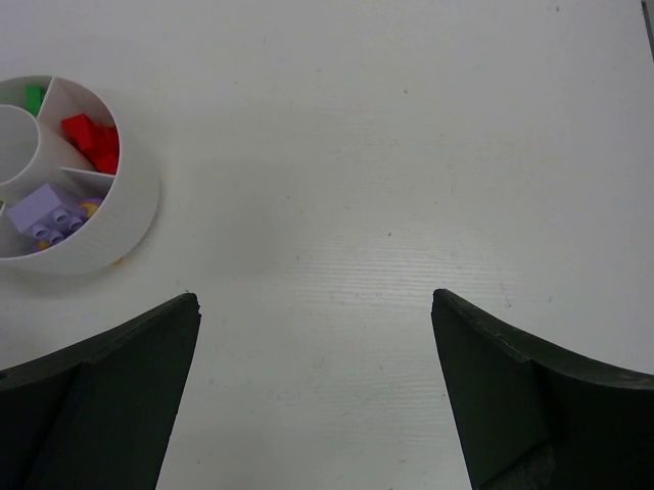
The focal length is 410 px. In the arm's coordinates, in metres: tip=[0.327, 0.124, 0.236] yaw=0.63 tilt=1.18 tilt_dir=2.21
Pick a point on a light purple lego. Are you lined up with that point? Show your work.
Light purple lego: pixel (48, 214)
Going straight down, the gripper lands at: (327, 342)
Gap right in the image: about -0.181 m
Gap up in the image: about 0.074 m
Image right, in the arm's axes = (cos(yaw), sin(yaw)) = (cos(0.63), sin(0.63)) = (0.808, 0.589)
Image up, in the arm's axes = (-sin(yaw), cos(yaw)) = (-0.589, 0.808)
Move = gap right * image right + gap up * image up = -0.181 * (0.808, 0.589) + 0.074 * (-0.589, 0.808) = (-0.190, -0.047) m
New position = tip + move = (0.327, 0.124) + (-0.190, -0.047) = (0.137, 0.077) m
Distance to move = sqrt((-0.190)^2 + (-0.047)^2) = 0.196 m
Lined up (within 0.02 m)? 0.196 >= 0.02, so no
